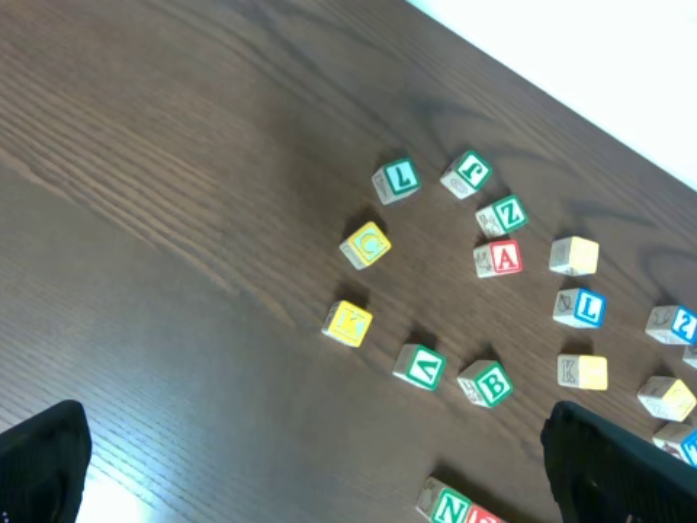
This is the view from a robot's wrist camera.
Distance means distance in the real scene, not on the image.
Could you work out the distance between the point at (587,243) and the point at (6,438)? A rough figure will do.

About 49 cm.

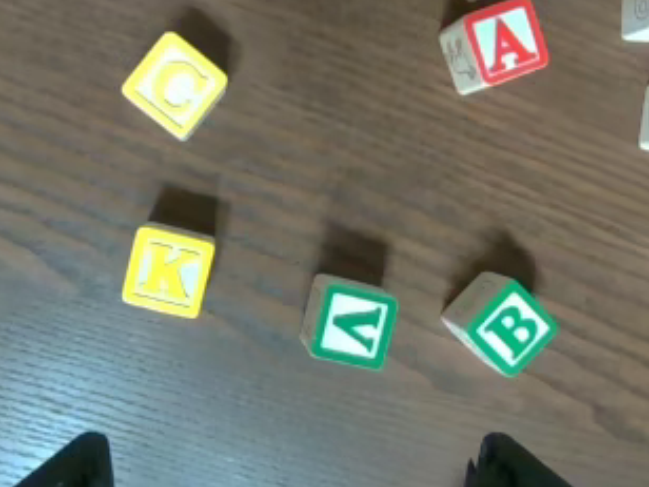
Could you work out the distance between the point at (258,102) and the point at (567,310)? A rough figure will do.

About 17 cm.

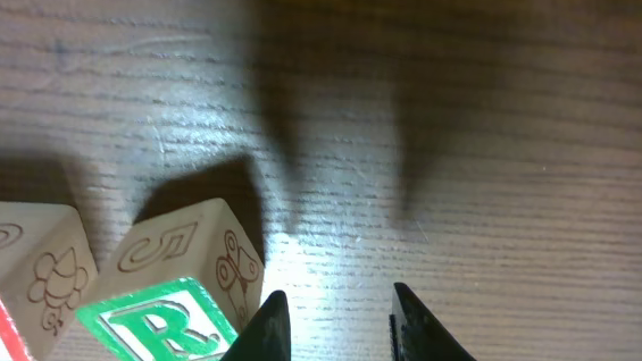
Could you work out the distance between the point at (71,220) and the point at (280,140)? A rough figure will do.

About 6 cm.

